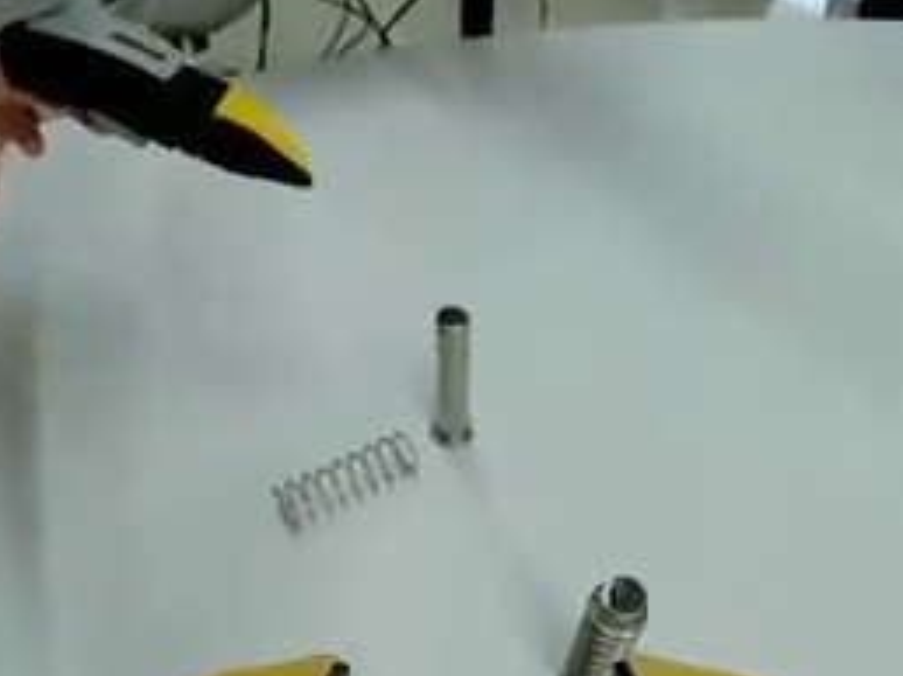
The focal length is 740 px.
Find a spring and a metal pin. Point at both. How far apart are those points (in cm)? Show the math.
Spring: at (390, 460), depth ≈ 27.1 cm
Metal pin: at (449, 408), depth ≈ 26.9 cm
Offset across the image ≈ 3.0 cm
Depth offset = 27.1 - 26.9 = 0.2 cm
Straight-line distance = √(offset across the image² + depth offset²) = √(3.0² + 0.2²) = 3.0 cm
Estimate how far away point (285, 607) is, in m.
0.224
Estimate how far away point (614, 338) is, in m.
0.327
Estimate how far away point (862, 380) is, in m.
0.306
